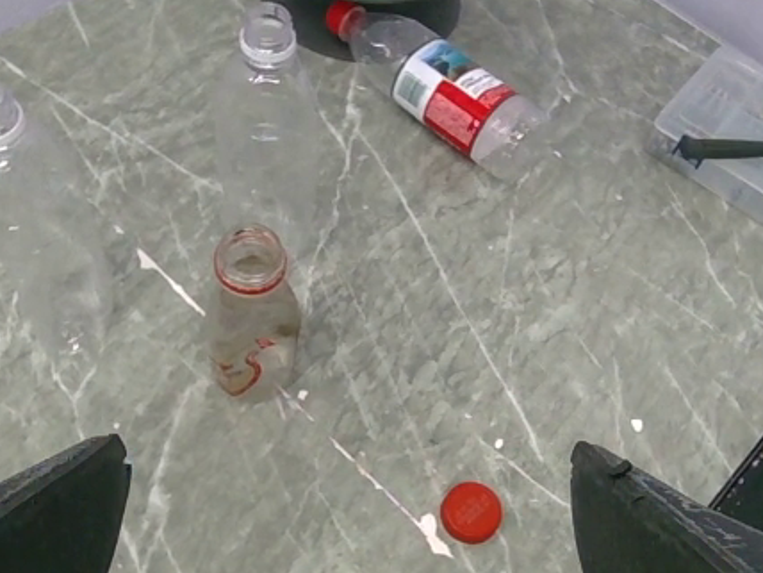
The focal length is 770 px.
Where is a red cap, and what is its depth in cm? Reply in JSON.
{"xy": [471, 504], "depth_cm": 51.1}
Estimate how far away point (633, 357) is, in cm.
59.1
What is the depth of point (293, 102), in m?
0.47
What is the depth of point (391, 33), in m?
0.68
